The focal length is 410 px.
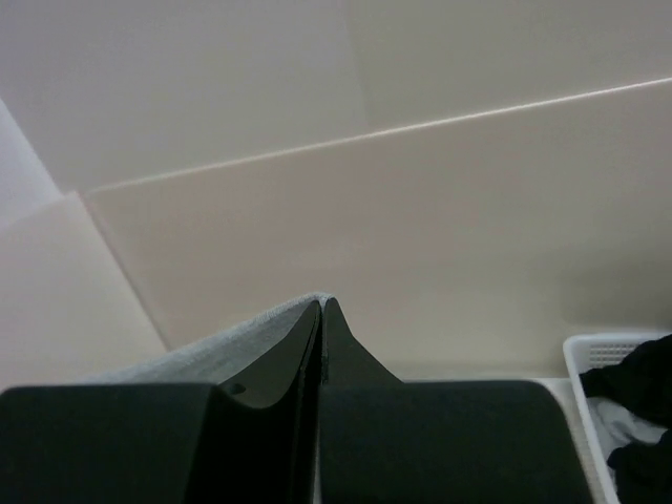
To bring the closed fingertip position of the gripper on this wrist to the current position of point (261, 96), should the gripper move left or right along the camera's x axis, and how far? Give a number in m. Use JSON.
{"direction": "left", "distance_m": 0.122}

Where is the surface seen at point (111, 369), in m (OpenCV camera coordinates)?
(-0.521, 0.261, 0.944)

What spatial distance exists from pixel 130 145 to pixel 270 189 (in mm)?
306

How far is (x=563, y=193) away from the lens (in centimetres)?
62.3

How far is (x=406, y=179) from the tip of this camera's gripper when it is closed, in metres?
0.56

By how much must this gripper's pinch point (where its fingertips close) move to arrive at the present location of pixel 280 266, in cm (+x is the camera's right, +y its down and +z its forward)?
(-11.2, 0.2, 70.1)

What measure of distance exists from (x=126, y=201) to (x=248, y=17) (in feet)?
1.51

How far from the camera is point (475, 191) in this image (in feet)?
2.16

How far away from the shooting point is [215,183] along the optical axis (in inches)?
30.74

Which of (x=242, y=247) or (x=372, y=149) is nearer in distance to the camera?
(x=372, y=149)

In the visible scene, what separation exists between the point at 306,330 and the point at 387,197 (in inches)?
23.87

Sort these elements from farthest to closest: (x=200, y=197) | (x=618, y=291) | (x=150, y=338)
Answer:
(x=150, y=338) → (x=200, y=197) → (x=618, y=291)

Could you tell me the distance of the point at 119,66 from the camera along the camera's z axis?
2.370ft

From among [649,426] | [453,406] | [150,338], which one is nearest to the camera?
[453,406]

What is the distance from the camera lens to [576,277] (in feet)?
2.32

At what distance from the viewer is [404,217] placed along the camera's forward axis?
716mm

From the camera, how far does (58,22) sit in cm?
69.9

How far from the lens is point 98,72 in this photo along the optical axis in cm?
73.7

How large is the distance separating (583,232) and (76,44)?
0.92m

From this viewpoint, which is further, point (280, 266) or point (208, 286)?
point (208, 286)

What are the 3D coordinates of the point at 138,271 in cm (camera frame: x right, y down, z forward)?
(-47.6, 3.7, 97.8)

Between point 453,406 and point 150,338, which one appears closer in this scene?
point 453,406

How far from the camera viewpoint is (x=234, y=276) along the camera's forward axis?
90.5cm

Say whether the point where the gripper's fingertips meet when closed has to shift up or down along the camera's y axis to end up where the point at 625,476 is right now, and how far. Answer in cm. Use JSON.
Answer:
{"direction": "down", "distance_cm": 28.5}

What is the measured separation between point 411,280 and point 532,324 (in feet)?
0.82

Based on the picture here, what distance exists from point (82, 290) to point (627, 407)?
105.3 cm

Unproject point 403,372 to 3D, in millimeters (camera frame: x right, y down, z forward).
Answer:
(152, 268, 949)
